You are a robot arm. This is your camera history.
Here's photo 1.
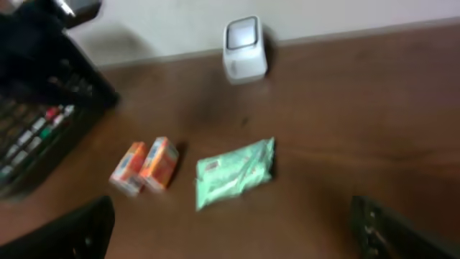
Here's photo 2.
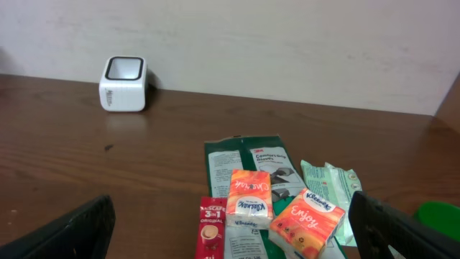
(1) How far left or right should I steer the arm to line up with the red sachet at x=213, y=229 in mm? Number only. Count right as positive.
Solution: -16
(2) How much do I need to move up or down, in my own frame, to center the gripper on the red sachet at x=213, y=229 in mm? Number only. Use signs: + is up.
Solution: -136
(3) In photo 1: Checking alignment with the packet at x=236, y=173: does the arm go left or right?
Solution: right
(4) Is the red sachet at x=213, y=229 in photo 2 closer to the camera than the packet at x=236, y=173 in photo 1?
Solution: yes
